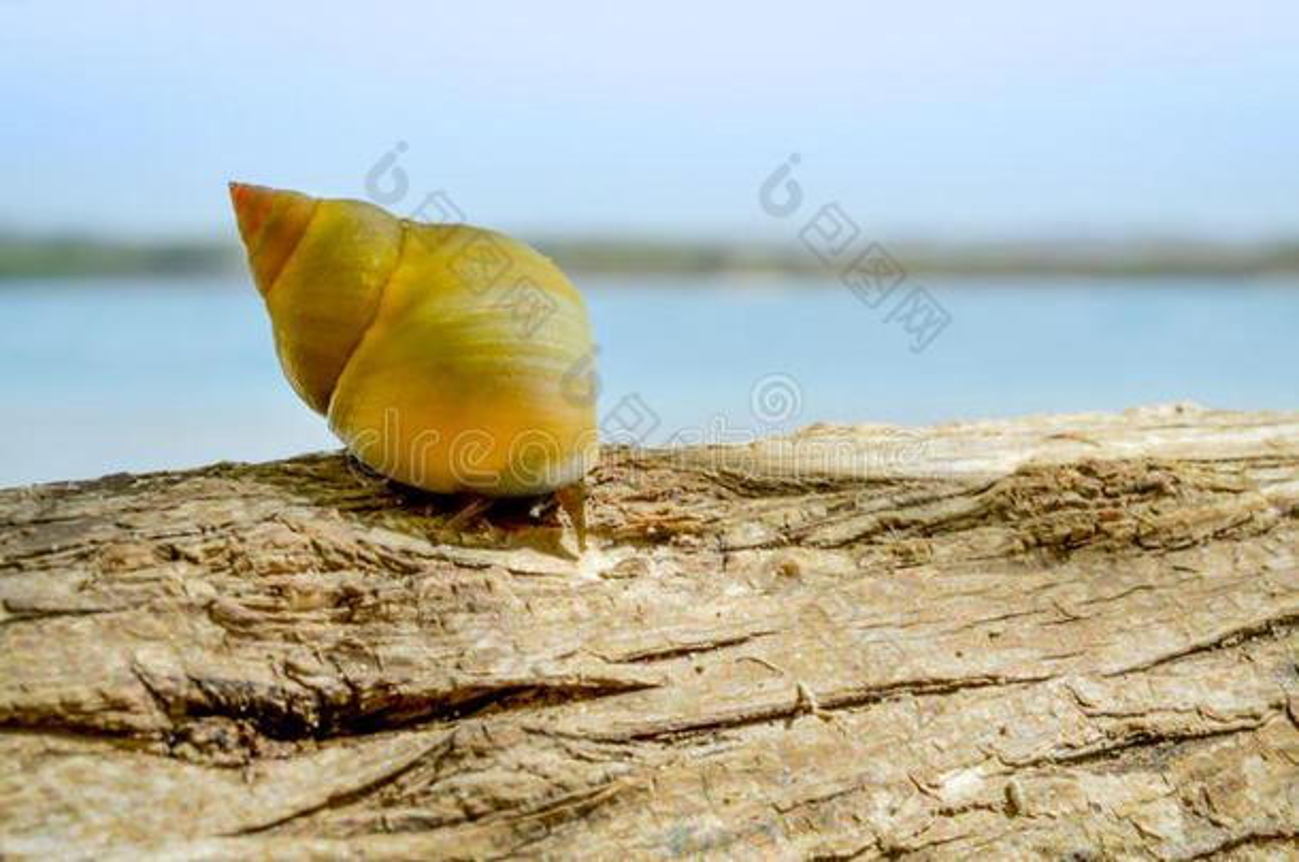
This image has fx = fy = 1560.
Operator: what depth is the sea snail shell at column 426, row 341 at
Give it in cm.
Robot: It's roughly 8.2 cm from the lens.
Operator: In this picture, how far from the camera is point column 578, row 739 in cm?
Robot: I'd estimate 7.5 cm.
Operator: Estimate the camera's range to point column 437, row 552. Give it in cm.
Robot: About 8.1 cm from the camera.
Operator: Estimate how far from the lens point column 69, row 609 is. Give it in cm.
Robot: Depth: 7.4 cm.
